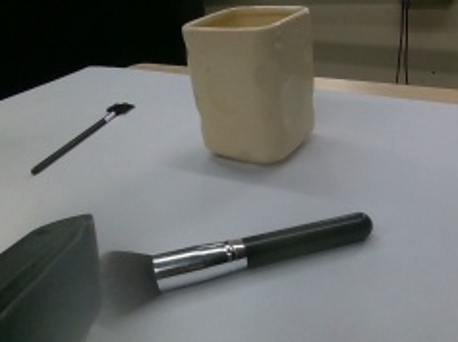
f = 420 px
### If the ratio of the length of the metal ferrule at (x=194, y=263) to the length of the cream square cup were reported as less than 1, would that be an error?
no

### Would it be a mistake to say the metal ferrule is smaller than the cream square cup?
no

